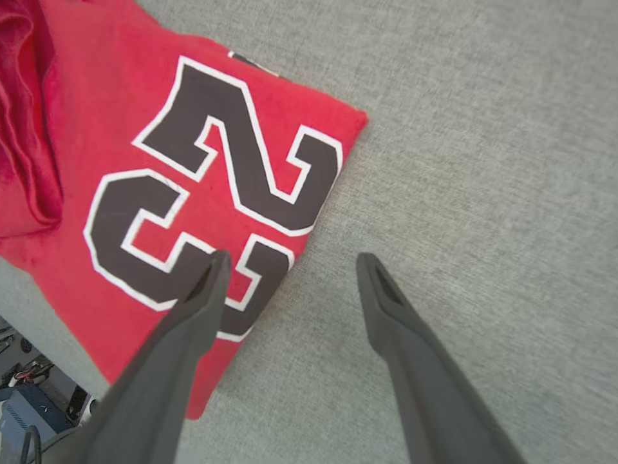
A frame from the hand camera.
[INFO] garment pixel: (x=177, y=161)
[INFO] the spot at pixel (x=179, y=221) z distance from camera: 11.8 centimeters
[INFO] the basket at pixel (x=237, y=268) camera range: no basket visible
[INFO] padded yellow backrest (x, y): not found
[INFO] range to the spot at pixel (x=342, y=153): 12.4 centimeters
